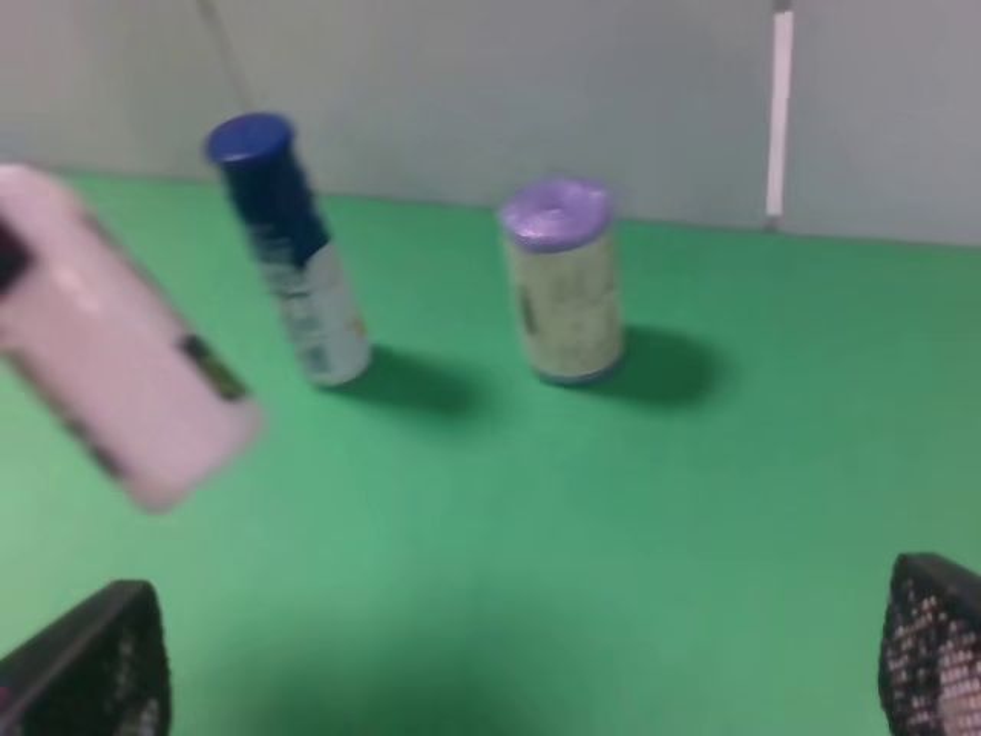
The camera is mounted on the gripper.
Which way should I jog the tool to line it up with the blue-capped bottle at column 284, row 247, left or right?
left
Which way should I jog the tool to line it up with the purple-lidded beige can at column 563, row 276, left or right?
right
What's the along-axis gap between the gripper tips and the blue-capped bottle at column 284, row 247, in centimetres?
38.5
